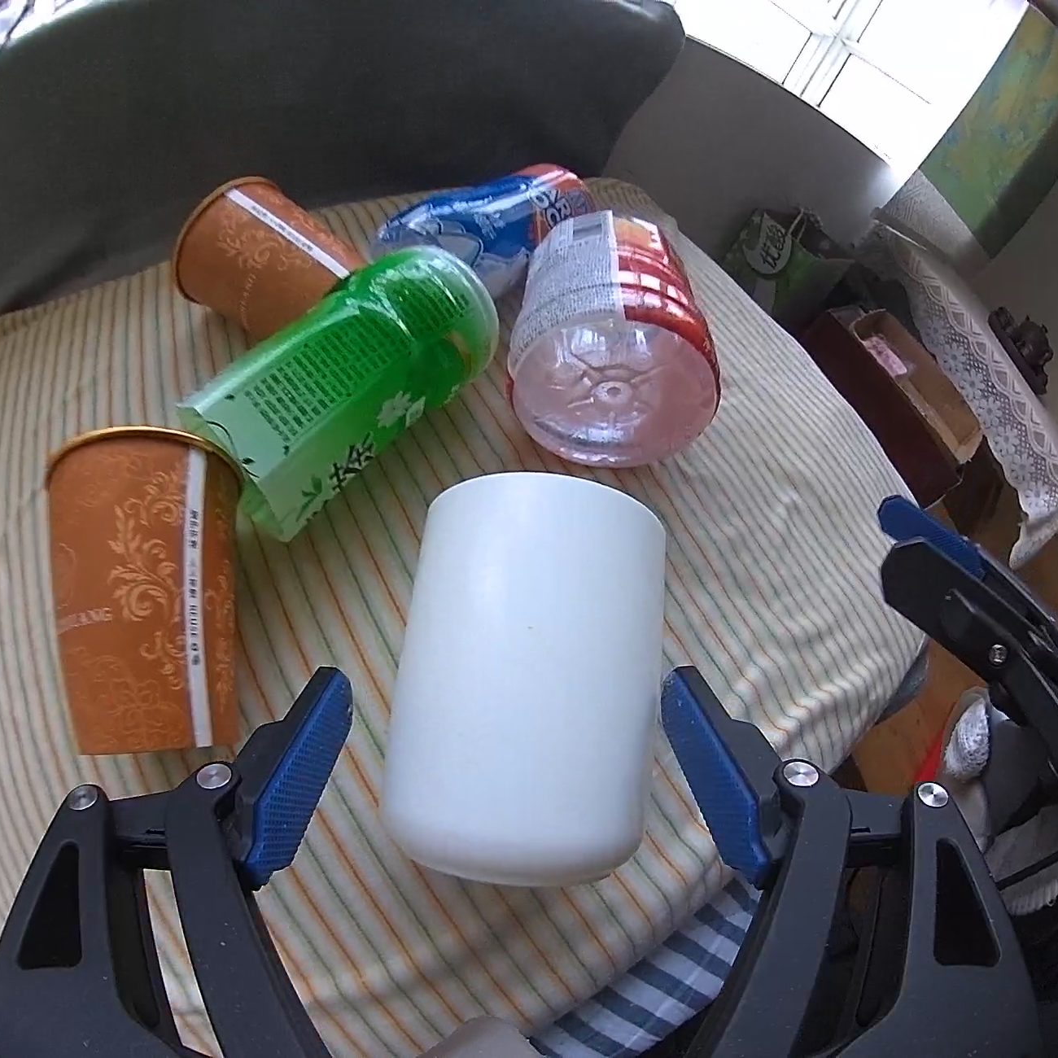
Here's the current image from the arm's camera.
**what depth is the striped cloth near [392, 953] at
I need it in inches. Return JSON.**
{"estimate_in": 4.7}

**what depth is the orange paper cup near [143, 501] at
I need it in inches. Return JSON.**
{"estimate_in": 4.2}

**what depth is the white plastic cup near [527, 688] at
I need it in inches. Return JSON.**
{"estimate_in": 4.0}

